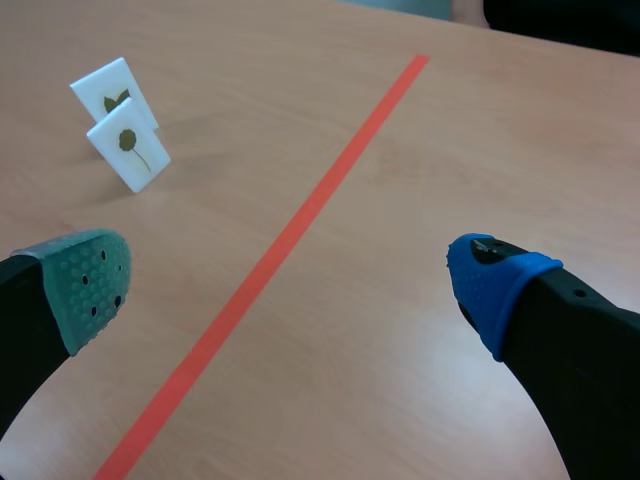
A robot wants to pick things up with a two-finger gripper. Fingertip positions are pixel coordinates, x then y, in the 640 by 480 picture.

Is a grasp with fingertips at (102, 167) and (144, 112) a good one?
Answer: Yes

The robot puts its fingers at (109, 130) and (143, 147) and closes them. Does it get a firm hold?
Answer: Yes

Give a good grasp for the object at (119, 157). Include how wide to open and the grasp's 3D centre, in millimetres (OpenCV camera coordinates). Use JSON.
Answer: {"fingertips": [[96, 167], [152, 113]], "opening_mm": 84, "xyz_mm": [-201, -100, 390]}

